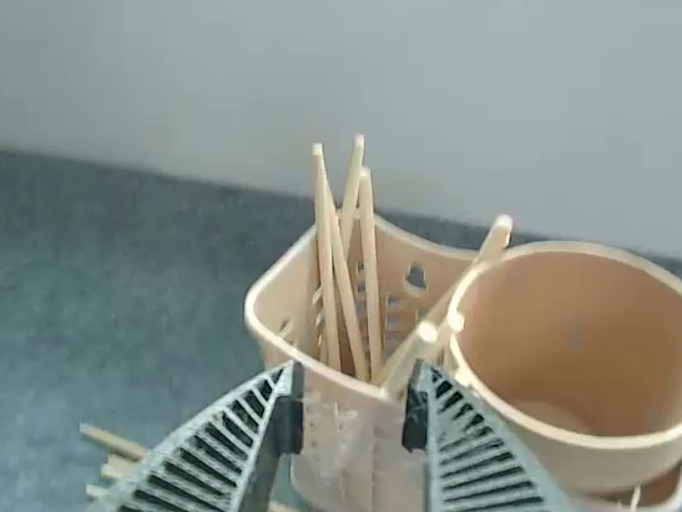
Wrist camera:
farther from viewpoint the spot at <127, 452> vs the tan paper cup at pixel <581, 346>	The spot at <127, 452>.
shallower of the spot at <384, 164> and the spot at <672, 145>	The spot at <672, 145>.
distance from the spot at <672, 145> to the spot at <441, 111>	6.0 in.
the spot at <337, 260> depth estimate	9.1 in.
